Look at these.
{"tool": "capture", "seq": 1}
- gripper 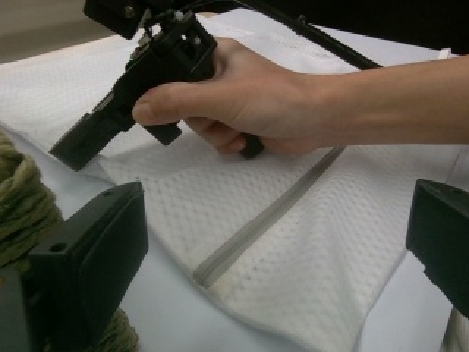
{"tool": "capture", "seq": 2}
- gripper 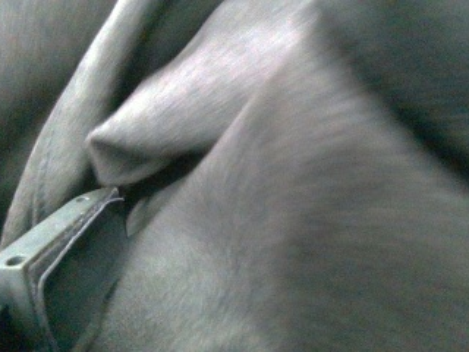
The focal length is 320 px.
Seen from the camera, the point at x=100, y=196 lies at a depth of 9 cm.
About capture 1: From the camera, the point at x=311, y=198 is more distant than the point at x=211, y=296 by 6 cm.
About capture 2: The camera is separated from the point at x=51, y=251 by 7 cm.
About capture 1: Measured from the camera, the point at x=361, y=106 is 20 cm away.
